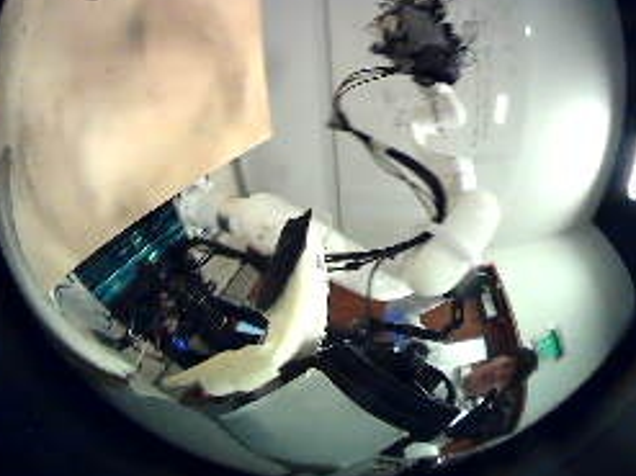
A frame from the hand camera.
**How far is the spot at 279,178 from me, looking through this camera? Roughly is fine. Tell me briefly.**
Around 139 centimetres.

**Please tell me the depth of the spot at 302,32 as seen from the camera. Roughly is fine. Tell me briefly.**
Its depth is about 63 centimetres.

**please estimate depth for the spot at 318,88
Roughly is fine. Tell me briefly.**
Maybe 85 centimetres.

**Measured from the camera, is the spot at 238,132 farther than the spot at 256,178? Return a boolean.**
false

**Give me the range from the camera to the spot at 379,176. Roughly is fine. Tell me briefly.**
Its depth is about 113 centimetres.

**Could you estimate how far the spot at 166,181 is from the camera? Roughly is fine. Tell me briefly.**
I'd estimate 37 centimetres.

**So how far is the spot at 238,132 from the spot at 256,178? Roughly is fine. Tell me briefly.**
I get 97 centimetres.

